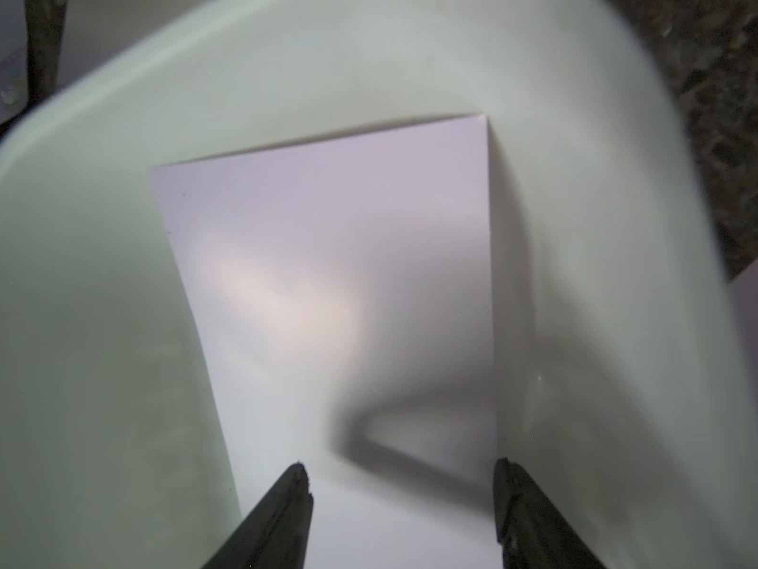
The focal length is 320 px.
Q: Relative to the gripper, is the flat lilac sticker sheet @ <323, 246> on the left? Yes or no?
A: Yes
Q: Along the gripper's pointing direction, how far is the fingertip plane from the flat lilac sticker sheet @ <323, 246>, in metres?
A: 0.027 m ahead.
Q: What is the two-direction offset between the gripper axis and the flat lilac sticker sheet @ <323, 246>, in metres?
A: Shift 0.024 m left and 0.057 m up.
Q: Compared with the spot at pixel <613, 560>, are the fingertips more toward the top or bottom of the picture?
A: The fingertips are closer to the top edge than the spot at pixel <613, 560>.
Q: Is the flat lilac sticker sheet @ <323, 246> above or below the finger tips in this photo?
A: In the photo, the flat lilac sticker sheet @ <323, 246> is above the finger tips.
